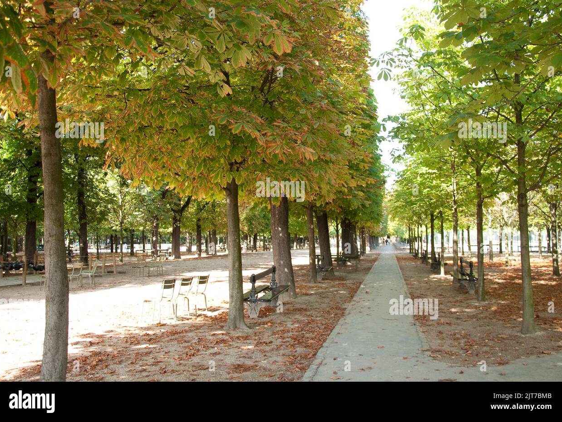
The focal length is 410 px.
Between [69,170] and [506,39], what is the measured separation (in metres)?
25.9

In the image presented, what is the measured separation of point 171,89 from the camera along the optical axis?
6665mm

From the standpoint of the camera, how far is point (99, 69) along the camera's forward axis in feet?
18.8

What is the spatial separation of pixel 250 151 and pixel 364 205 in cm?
1236

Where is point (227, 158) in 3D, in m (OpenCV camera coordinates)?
(-0.97, -0.95, 7.51)

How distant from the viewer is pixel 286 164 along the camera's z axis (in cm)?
805

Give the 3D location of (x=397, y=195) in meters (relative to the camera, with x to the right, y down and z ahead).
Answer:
(6.59, -0.88, 23.31)

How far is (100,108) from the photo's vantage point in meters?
7.44

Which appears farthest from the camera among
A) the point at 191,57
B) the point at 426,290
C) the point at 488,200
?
the point at 488,200

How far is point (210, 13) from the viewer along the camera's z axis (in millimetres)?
4452

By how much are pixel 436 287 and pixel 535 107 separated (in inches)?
366

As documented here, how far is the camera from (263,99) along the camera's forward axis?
27.2 feet

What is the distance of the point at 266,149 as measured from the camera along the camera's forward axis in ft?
23.0

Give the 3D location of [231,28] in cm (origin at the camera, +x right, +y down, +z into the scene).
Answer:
(-64, -236, 534)

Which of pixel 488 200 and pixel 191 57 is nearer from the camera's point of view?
pixel 191 57

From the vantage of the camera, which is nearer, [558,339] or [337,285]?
[558,339]

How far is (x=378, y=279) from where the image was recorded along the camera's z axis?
19836mm

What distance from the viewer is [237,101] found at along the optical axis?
25.4ft

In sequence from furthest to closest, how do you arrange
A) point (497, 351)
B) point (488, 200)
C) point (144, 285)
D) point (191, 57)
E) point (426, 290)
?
point (488, 200), point (144, 285), point (426, 290), point (497, 351), point (191, 57)

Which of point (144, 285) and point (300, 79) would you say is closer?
point (300, 79)

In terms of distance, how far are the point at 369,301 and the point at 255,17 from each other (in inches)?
410

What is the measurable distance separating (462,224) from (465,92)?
34.4 metres

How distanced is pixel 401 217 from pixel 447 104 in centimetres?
2754
